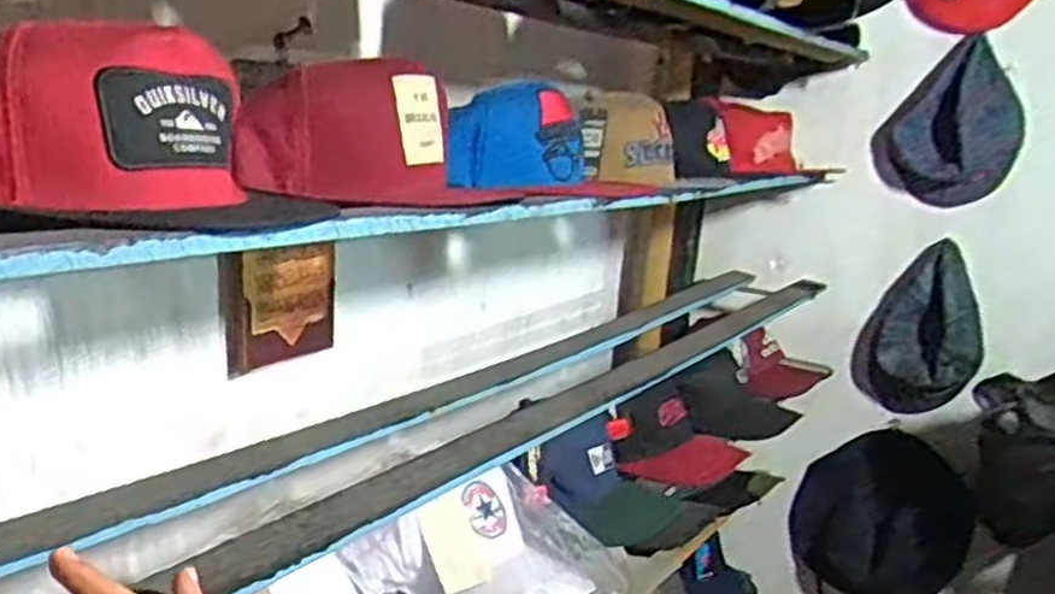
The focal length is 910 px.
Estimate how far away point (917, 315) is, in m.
1.34
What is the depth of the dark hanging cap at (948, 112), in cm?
132.0
